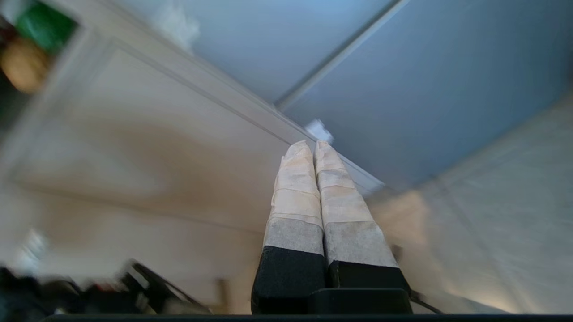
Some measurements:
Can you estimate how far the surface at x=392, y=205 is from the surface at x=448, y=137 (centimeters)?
about 41.6 cm
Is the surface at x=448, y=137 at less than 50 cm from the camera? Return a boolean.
false
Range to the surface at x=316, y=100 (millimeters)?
about 622 mm
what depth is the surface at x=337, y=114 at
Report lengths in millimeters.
about 678 mm
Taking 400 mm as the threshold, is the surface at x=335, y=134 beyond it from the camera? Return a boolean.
true
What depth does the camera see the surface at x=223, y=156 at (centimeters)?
about 75.0 cm
